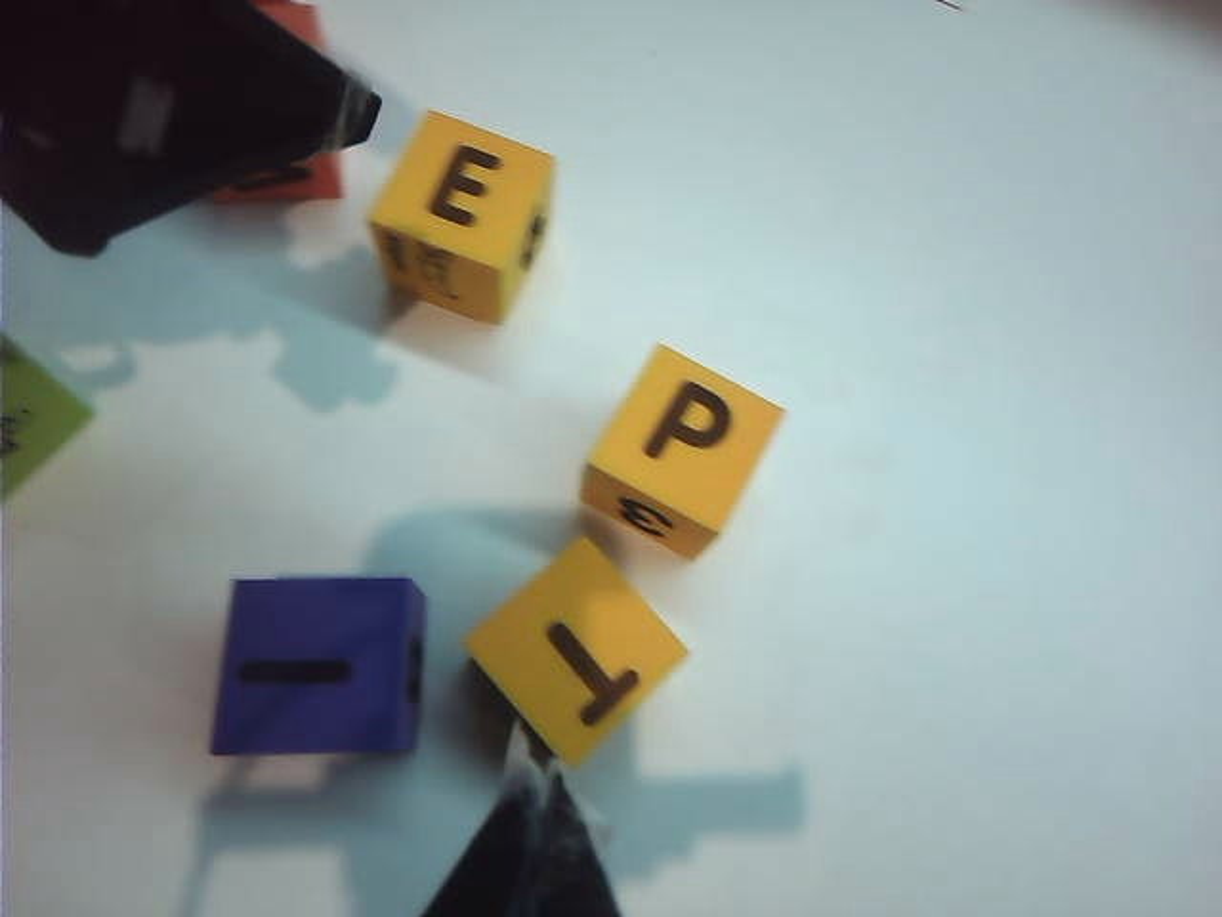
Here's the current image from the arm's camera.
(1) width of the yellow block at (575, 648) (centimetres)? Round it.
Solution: I'd estimate 5 centimetres.
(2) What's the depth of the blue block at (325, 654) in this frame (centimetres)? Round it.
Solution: It's about 26 centimetres away.
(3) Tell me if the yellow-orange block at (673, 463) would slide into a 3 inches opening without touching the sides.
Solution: yes
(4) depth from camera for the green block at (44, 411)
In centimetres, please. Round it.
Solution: Approximately 30 centimetres.
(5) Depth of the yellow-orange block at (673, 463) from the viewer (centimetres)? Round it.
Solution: Roughly 28 centimetres.
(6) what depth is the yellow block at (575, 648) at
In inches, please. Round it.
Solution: Roughly 10 inches.
